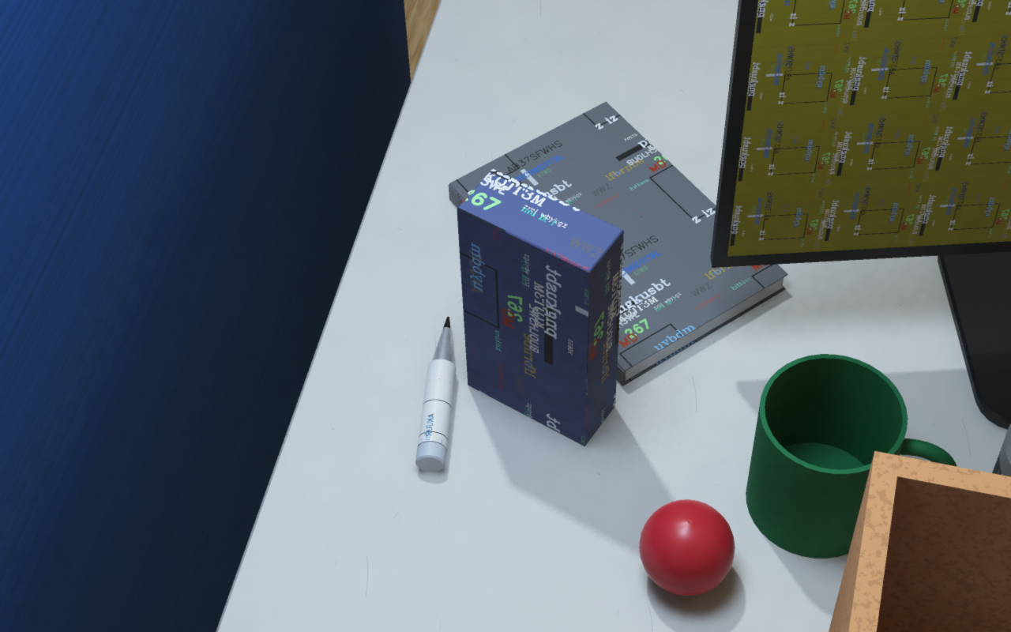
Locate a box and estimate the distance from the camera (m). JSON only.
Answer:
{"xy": [540, 304], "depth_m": 1.043}

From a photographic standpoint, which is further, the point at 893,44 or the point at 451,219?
the point at 451,219

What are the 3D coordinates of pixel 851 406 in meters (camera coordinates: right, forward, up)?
(0.213, 1.081, -0.056)

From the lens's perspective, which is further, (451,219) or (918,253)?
(451,219)

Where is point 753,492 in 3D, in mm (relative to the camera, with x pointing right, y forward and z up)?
(151, 1074, -108)

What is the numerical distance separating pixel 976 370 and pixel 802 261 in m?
0.144

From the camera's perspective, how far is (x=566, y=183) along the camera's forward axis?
124.9 cm

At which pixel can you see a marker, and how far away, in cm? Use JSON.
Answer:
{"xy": [437, 405], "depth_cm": 112.8}

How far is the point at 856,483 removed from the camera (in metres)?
1.010

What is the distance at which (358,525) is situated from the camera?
109.6 cm

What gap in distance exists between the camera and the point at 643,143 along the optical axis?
1272 millimetres

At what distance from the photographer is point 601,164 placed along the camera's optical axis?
1259 millimetres

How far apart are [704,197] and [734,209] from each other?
0.566ft

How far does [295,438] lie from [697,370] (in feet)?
0.879

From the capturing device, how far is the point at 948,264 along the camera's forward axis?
120.4 cm

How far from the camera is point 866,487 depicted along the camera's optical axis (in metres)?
0.872

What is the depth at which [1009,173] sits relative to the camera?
105.4 cm

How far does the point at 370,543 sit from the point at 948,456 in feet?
1.155
